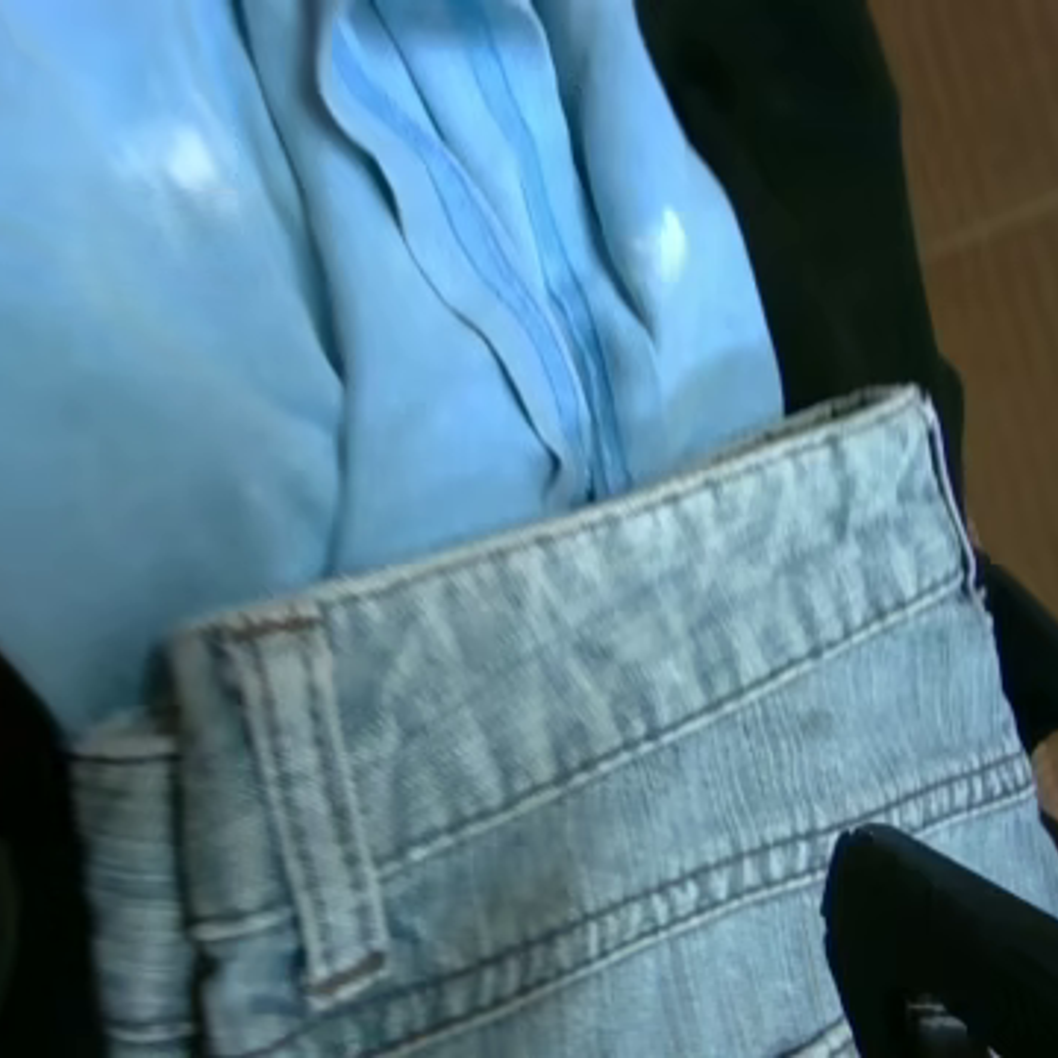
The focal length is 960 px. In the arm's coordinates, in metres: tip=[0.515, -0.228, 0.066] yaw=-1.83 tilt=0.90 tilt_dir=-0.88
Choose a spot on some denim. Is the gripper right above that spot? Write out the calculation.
Denim: pixel (474, 794)
Going straight down, the gripper lands at: (212, 848)
Error right in the picture ≈ 0.039 m
Error up in the picture ≈ 0.008 m
Picture right, in the arm's axes = (cos(yaw), sin(yaw)) = (cos(-1.83), sin(-1.83)) = (-0.256, -0.967)
Picture up, in the arm's axes = (-sin(yaw), cos(yaw)) = (0.967, -0.256)
Move = error right × picture right + error up × picture up = 0.039 × (-0.256, -0.967) + 0.008 × (0.967, -0.256) = (-0.002, -0.040) m
New position = tip + move = (0.515, -0.228) + (-0.002, -0.040) = (0.513, -0.268) m
Length of the move = √((-0.002)² + (-0.040)²) = 0.040 m
Lined up (within 0.02 m)? 0.040 ≥ 0.02, so no
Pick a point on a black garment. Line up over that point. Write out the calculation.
Black garment: pixel (774, 74)
Going straight down, the gripper lands at: (212, 848)
Error right in the picture ≈ 0.127 m
Error up in the picture ≈ 0.179 m
Picture right, in the arm's axes = (cos(yaw), sin(yaw)) = (cos(-1.83), sin(-1.83)) = (-0.256, -0.967)
Picture up, in the arm's axes = (-sin(yaw), cos(yaw)) = (0.967, -0.256)
Move = error right × picture right + error up × picture up = 0.127 × (-0.256, -0.967) + 0.179 × (0.967, -0.256) = (0.141, -0.169) m
New position = tip + move = (0.515, -0.228) + (0.141, -0.169) = (0.656, -0.397) m
Length of the move = √(0.141² + (-0.169)²) = 0.220 m
Lined up already (within 0.02 m)? 0.220 ≥ 0.02, so no
